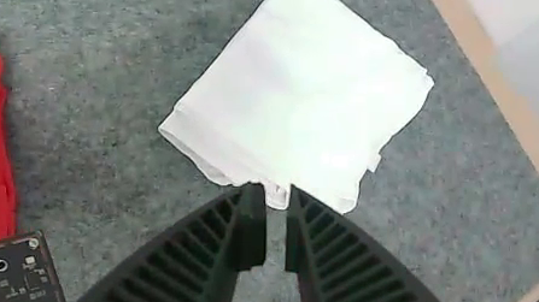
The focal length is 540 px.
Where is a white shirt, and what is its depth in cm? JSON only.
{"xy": [303, 93], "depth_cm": 39.6}
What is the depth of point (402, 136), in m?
0.433
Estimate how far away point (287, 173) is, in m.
0.368
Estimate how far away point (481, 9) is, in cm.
51.8
